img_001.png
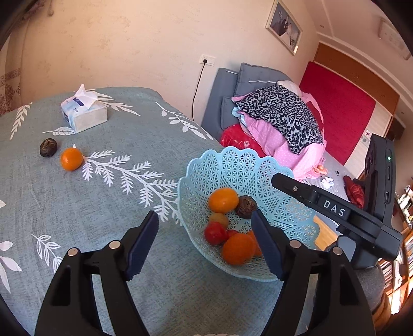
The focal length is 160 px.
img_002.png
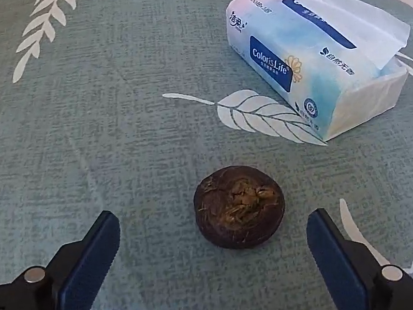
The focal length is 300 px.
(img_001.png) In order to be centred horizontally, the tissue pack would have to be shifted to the right.
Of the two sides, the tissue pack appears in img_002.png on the right.
